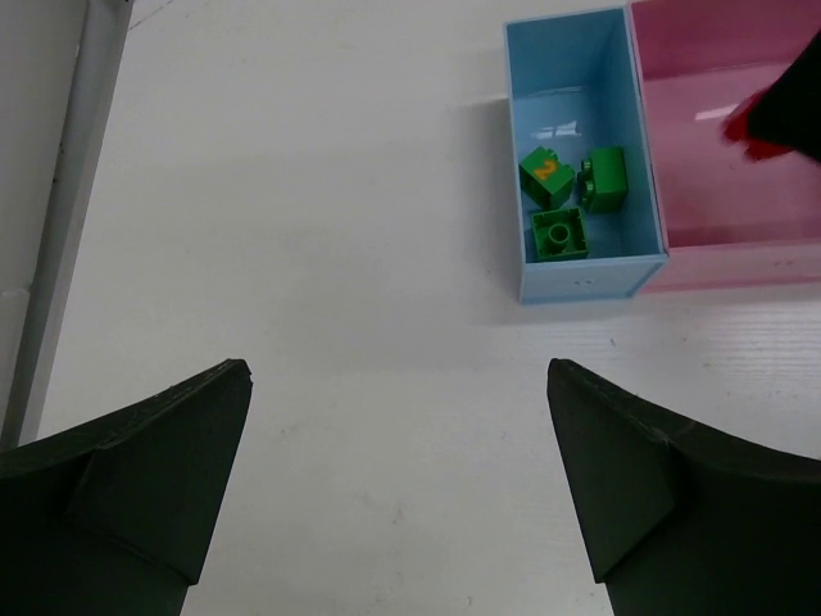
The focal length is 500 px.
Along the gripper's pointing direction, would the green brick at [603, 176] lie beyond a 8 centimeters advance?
Yes.

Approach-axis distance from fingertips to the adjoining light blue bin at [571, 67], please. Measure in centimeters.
Estimated 27.1 centimeters.

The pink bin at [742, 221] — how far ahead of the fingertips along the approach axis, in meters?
About 0.171 meters along the axis.

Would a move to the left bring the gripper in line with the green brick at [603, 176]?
No.

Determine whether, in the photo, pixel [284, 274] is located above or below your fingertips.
Pixel [284, 274] appears above the fingertips in the photo.

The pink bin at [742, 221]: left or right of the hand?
Right, judging by the image.

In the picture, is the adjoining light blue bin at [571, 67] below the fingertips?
No.

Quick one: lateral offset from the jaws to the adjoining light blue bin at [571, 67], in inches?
4.6 inches to the right or so.

